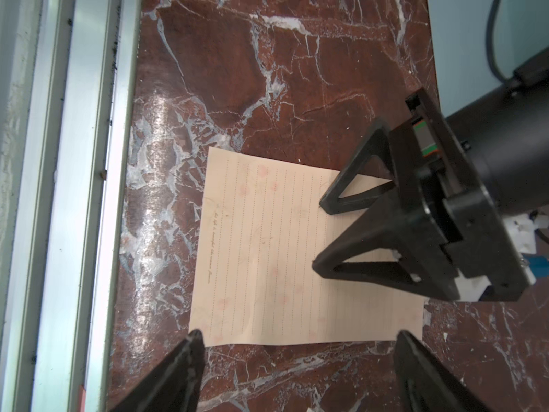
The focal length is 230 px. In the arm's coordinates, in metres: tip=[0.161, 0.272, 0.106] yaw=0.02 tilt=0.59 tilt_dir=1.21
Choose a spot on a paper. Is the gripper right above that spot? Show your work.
Paper: pixel (263, 301)
Going straight down, the gripper lands at: (270, 282)
Offset right in the image: about -0.005 m
Offset up in the image: about -0.014 m
Image right, in the arm's axes = (cos(yaw), sin(yaw)) = (cos(0.02), sin(0.02)) = (1.000, 0.020)
Image up, in the arm's axes = (-sin(yaw), cos(yaw)) = (-0.020, 1.000)
Move = offset right * image right + offset up * image up = -0.005 * (1.000, 0.020) + (-0.014) * (-0.020, 1.000) = (-0.005, -0.014) m
Target = tip + move = (0.161, 0.272) + (-0.005, -0.014) = (0.156, 0.258) m
Distance to move = sqrt((-0.005)^2 + (-0.014)^2) = 0.015 m
Lined up (within 0.02 m)? 0.015 < 0.02, so yes
